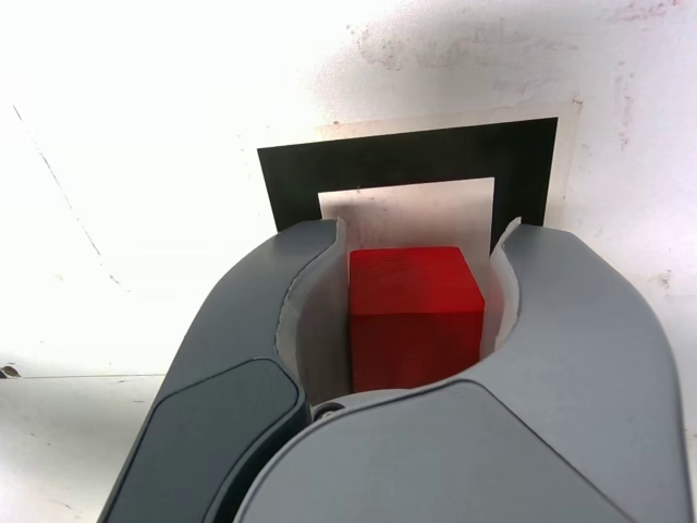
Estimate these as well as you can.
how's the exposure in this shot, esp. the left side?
Bright, washed out on the left
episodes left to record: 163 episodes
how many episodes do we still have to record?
There are 163 episodes left to record.
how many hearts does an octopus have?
An octopus has three hearts.
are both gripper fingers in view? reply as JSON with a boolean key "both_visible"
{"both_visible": true}
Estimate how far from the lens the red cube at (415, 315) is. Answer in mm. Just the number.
121
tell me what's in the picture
A grey gripper has its two fingers on either side of a red cube, with a black square outline behind it on a scuffed white surface.
